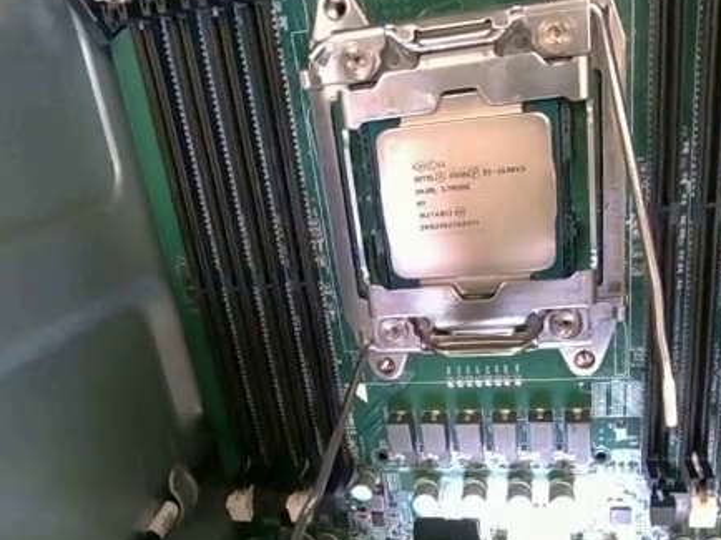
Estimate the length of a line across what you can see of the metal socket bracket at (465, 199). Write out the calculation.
Real size ≈ 8.4 cm
Endpoints: (462, 14), (468, 354)
Apparent size = √((468 - 462)² + (354 - 14)²) = 340 px
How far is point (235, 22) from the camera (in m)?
0.161
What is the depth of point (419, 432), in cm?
20.1
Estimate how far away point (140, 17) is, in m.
0.157
